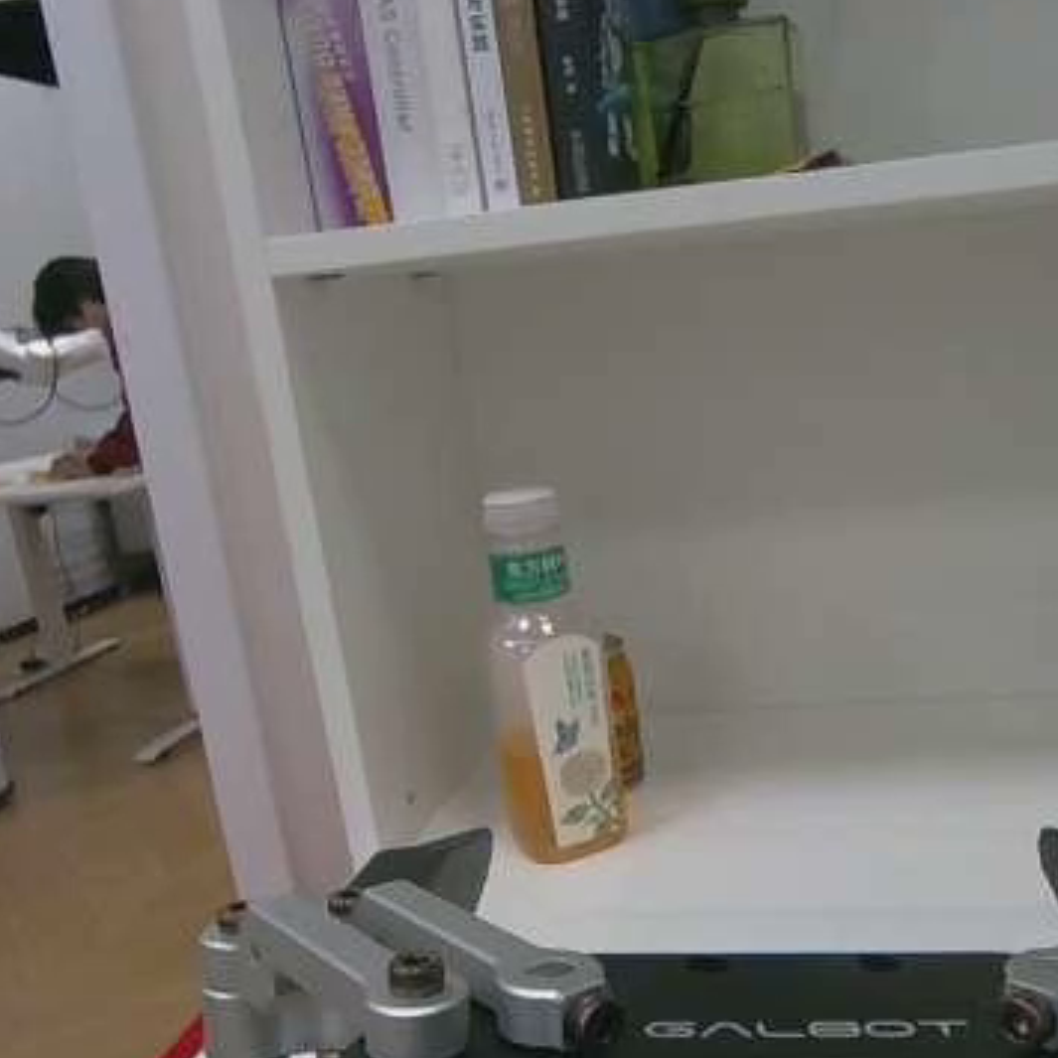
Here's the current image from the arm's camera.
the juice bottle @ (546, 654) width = 2.3 in.
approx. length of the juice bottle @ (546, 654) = 8.0 in.
